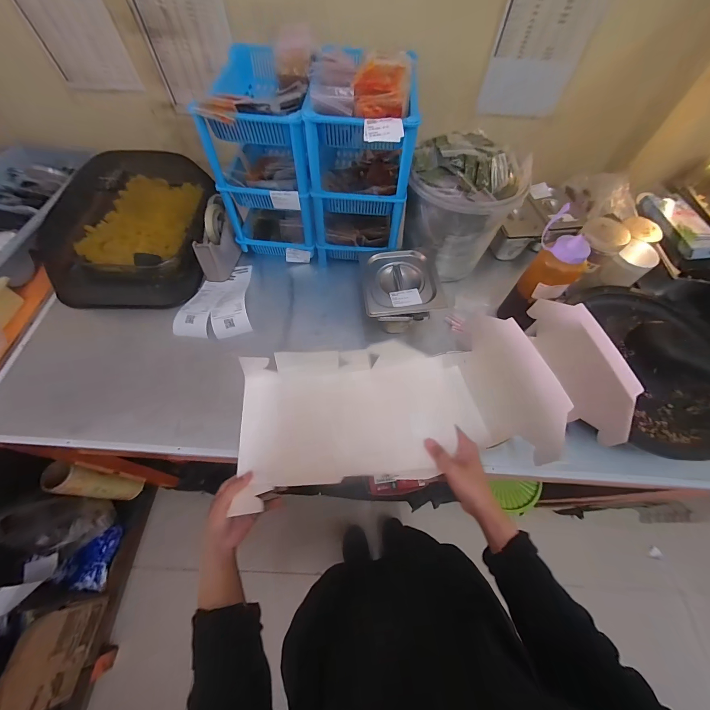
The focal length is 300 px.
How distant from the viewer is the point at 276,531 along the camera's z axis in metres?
1.242

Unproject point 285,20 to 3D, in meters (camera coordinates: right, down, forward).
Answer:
(-0.162, -0.782, 0.712)

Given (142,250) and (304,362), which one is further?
(142,250)

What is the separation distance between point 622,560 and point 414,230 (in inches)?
69.35

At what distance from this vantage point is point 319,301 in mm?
716

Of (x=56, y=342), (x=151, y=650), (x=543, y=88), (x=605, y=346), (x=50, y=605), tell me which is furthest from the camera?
(x=151, y=650)

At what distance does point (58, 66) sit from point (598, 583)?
8.824 feet

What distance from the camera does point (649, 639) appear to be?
4.418 ft

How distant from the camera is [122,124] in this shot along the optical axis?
910 millimetres

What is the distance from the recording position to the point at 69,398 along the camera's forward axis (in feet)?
2.213

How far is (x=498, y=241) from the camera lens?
0.771m

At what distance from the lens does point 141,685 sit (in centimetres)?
104.4

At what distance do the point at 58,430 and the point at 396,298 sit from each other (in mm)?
754

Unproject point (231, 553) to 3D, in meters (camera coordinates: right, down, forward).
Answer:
(-0.176, 0.284, 0.435)

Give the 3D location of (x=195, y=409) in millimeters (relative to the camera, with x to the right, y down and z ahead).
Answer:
(-322, 111, 616)

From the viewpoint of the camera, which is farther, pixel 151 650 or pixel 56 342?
pixel 151 650

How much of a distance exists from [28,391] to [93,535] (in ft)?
2.023

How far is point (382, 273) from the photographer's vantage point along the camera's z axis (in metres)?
0.657

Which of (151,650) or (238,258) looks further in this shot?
(151,650)

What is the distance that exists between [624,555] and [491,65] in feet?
6.349

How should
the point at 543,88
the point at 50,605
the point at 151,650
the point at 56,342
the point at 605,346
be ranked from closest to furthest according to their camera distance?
the point at 605,346 → the point at 56,342 → the point at 543,88 → the point at 50,605 → the point at 151,650

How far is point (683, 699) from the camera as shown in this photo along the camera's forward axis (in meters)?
1.319

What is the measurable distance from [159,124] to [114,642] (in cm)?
167.0
